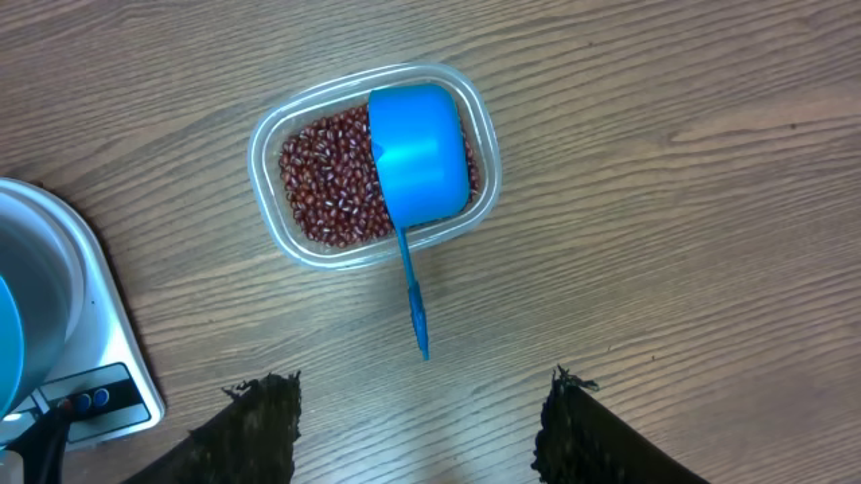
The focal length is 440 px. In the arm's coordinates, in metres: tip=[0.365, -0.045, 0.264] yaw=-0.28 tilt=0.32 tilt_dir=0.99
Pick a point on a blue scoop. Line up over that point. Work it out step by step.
Blue scoop: pixel (417, 139)
Spot straight below the gripper: (398, 255)
Offset right in the picture ~ 0.008 m
Offset up in the picture ~ 0.070 m
Picture right, in the arm's axes = (cos(yaw), sin(yaw)) = (cos(-0.28), sin(-0.28)) = (0.961, -0.276)
Picture up, in the arm's axes = (-sin(yaw), cos(yaw)) = (0.276, 0.961)
Move = offset right * picture right + offset up * picture up = 0.008 * (0.961, -0.276) + 0.070 * (0.276, 0.961) = (0.027, 0.065) m
New position = tip + move = (0.365, -0.045) + (0.027, 0.065) = (0.392, 0.020) m
Distance to move = sqrt(0.027**2 + 0.065**2) = 0.070 m
Lined up to begin with (within 0.02 m)? 0.070 >= 0.02, so no
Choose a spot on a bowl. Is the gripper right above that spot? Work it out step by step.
Bowl: pixel (339, 94)
Spot straight below the gripper: (398, 255)
Offset right in the picture ~ -0.039 m
Offset up in the picture ~ 0.105 m
Picture right, in the arm's axes = (cos(yaw), sin(yaw)) = (cos(-0.28), sin(-0.28)) = (0.961, -0.276)
Picture up, in the arm's axes = (-sin(yaw), cos(yaw)) = (0.276, 0.961)
Move = offset right * picture right + offset up * picture up = -0.039 * (0.961, -0.276) + 0.105 * (0.276, 0.961) = (-0.008, 0.112) m
New position = tip + move = (0.365, -0.045) + (-0.008, 0.112) = (0.357, 0.067) m
Distance to move = sqrt((-0.008)**2 + 0.112**2) = 0.112 m
Lined up (within 0.02 m)? 0.112 >= 0.02, so no
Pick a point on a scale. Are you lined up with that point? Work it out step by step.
Scale: pixel (100, 381)
Spot straight below the gripper: (398, 255)
Offset right in the picture ~ -0.232 m
Offset up in the picture ~ -0.105 m
Picture right, in the arm's axes = (cos(yaw), sin(yaw)) = (cos(-0.28), sin(-0.28)) = (0.961, -0.276)
Picture up, in the arm's axes = (-sin(yaw), cos(yaw)) = (0.276, 0.961)
Move = offset right * picture right + offset up * picture up = -0.232 * (0.961, -0.276) + (-0.105) * (0.276, 0.961) = (-0.252, -0.037) m
New position = tip + move = (0.365, -0.045) + (-0.252, -0.037) = (0.113, -0.082) m
Distance to move = sqrt((-0.252)**2 + (-0.037)**2) = 0.255 m
Lined up (within 0.02 m)? 0.255 >= 0.02, so no
